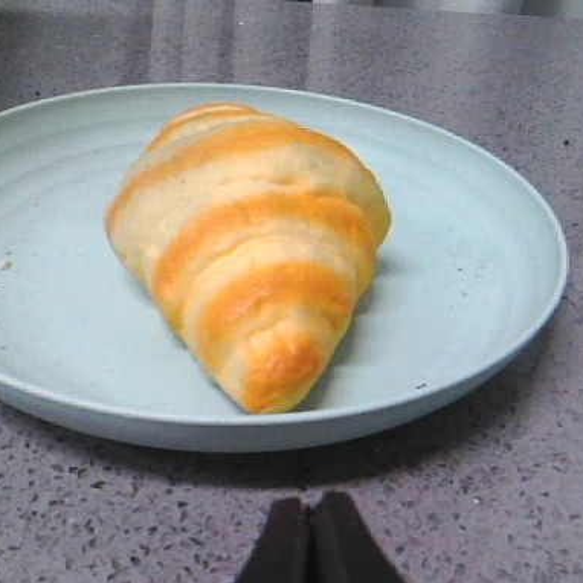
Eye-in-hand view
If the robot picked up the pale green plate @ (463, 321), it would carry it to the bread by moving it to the left in the frame.
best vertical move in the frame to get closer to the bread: up
